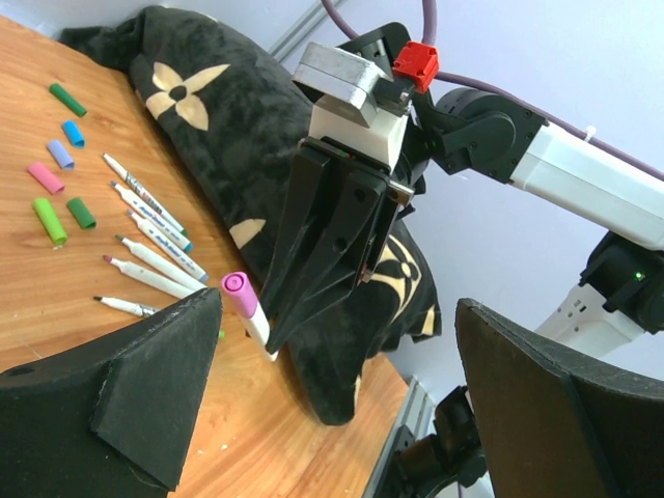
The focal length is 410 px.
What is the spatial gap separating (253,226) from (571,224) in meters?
0.58

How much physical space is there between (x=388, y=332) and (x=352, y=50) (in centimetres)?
38.1

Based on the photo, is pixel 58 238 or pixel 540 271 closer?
pixel 58 238

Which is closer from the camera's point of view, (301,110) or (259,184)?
(259,184)

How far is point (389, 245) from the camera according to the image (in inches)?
20.94

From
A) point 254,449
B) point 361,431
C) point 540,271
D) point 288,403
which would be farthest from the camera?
point 540,271

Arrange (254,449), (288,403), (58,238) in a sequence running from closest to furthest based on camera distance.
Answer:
1. (58,238)
2. (254,449)
3. (288,403)

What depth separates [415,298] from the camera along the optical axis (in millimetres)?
601

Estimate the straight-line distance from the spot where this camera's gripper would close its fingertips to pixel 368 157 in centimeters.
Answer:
12.7

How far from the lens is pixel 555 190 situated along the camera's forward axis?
335 mm

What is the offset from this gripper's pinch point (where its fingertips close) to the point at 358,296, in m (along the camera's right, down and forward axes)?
(0.024, 0.033, 0.332)

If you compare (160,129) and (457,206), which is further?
(457,206)

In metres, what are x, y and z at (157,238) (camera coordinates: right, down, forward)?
(-0.198, -0.016, 0.441)

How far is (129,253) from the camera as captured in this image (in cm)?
39.9

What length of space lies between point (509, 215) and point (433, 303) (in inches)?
9.05

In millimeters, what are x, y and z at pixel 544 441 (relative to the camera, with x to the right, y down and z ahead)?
(43, 39, 83)

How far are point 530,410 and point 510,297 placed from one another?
75.0 centimetres

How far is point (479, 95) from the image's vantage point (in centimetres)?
30.1

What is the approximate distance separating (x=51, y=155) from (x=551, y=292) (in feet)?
2.60

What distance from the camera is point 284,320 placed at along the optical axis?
0.821 feet

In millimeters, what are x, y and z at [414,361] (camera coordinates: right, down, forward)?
(159, 227, 846)

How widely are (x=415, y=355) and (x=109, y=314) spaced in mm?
640

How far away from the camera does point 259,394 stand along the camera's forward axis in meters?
0.42

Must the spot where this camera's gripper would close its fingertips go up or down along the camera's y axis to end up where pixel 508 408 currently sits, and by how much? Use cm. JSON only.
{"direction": "down", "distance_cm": 2.0}

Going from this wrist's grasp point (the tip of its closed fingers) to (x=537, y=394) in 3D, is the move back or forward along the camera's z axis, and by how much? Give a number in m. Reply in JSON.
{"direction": "back", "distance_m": 0.063}

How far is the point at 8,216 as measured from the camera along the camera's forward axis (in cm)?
31.7

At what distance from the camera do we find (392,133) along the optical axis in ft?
0.77
